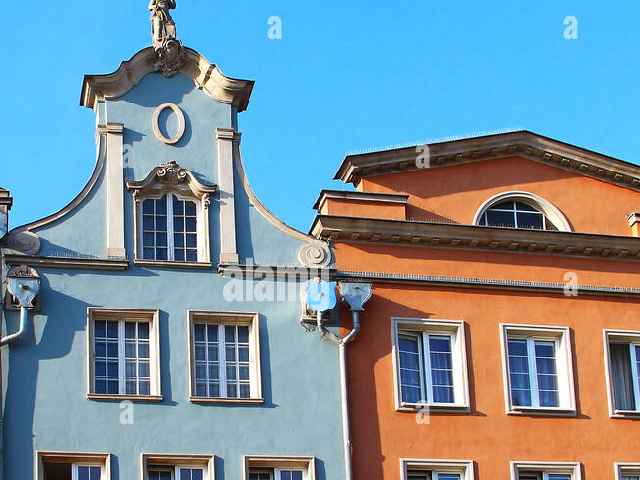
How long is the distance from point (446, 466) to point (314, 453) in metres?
2.87

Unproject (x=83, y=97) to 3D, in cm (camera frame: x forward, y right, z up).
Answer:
(3267, -505, 305)

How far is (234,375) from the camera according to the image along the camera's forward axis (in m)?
30.9

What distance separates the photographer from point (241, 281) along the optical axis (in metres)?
31.6

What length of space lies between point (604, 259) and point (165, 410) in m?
10.8

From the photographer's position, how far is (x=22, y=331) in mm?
29743

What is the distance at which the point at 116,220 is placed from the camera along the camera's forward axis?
31.4 meters

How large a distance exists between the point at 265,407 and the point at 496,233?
21.8 ft

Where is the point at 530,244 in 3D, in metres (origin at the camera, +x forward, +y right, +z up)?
(33.67, 4.61, -0.11)

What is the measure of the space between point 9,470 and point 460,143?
1237 cm

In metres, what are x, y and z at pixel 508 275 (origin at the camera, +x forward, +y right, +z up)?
(33.49, 4.11, -0.78)

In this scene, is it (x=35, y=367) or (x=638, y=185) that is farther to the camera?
(x=638, y=185)

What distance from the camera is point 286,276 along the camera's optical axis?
105 feet

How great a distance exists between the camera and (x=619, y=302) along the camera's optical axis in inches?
1343

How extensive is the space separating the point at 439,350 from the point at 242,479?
17.8 ft

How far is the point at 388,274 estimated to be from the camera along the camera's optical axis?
3254 centimetres

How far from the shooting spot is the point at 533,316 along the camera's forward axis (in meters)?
33.4

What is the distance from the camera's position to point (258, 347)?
31042 mm

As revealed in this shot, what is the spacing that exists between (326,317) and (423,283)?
2457mm
